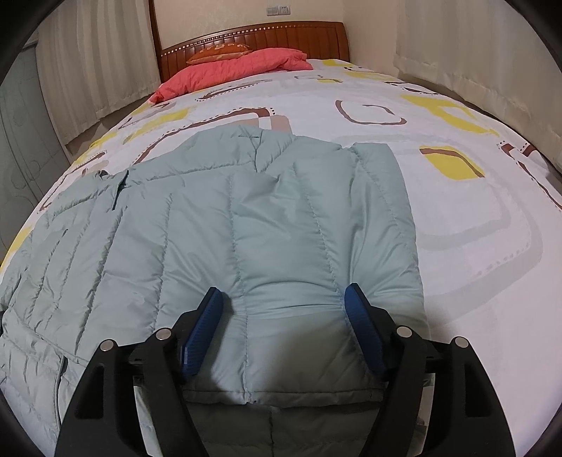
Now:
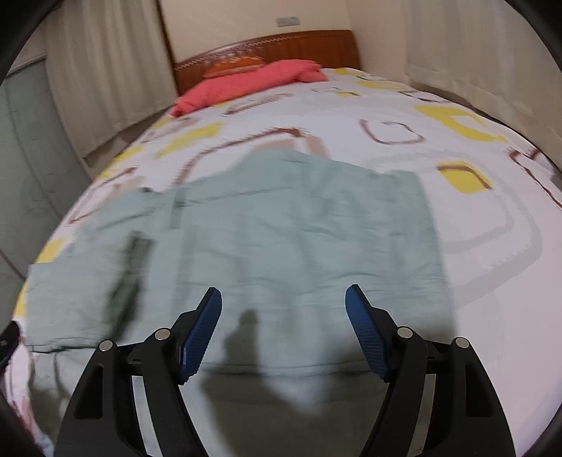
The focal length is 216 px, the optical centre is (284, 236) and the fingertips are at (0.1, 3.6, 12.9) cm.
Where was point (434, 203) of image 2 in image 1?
[414, 187]
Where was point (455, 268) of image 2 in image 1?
[442, 269]
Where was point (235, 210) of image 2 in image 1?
[170, 190]
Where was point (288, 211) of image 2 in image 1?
[225, 190]
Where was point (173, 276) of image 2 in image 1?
[96, 263]
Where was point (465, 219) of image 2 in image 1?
[453, 208]
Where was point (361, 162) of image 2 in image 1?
[328, 139]
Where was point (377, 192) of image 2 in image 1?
[339, 169]
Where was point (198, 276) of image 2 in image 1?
[115, 264]
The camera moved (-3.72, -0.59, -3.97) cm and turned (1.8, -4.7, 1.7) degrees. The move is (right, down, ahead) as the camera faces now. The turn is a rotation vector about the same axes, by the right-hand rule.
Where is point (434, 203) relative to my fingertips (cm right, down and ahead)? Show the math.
Same point in image 1: (414, 187)
Lens distortion: large, but it mostly cancels out here
Corrected for the turn = (414, 187) rotated by (-1.8, 4.7, -1.7) degrees = (437, 187)
Parallax in y = 187 − 203 = -16 px
Pixels from centre = 187 − 236 = -49 px
Depth = (focal length × move down − pixels from centre × move ahead) ÷ parallax = (216 × (-0.59) − (-49) × (-3.97)) ÷ (-16) = (-127.44 − 194.53) ÷ (-16) = -321.97 ÷ (-16) = 20.1 cm
Right of the camera ≈ 17.1 cm
Down from the camera ≈ -3.7 cm
Offset = (right, down, depth) − fingertips = (17.1, -3.7, 20.1) − (0.1, 3.6, 12.9) = (17.0, -7.3, 7.2) cm
Would the fingertips close on that exact spot? no
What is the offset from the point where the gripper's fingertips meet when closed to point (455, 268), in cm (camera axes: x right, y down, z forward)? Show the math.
Same point in image 1: (442, 269)
Lens distortion: too large to triangulate
Depth by eye ≈ 14.2 cm
Right of the camera ≈ 14.8 cm
Down from the camera ≈ 2.8 cm
Offset = (right, down, depth) − fingertips = (14.8, 2.8, 14.2) − (0.1, 3.6, 12.9) = (14.7, -0.8, 1.3) cm
Would the fingertips close on that exact spot? no
